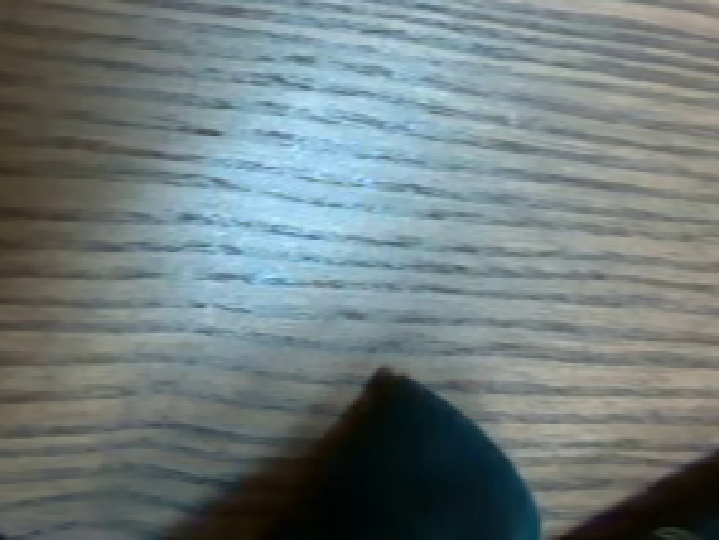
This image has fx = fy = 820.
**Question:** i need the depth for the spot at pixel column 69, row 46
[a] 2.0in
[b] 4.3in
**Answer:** b

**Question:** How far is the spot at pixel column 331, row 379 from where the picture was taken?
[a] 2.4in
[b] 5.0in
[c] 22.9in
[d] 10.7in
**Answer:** b

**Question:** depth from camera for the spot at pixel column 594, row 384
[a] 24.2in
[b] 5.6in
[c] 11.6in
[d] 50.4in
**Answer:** b

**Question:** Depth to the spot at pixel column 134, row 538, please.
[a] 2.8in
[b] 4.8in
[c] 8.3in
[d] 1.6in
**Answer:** b

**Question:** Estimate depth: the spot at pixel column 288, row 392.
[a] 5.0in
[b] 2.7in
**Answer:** a

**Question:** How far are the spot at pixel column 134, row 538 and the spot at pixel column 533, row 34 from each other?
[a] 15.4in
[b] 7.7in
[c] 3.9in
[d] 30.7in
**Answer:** c

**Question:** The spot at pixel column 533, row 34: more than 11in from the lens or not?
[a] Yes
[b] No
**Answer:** b

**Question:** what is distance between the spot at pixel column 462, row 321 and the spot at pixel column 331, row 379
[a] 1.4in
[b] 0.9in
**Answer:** b

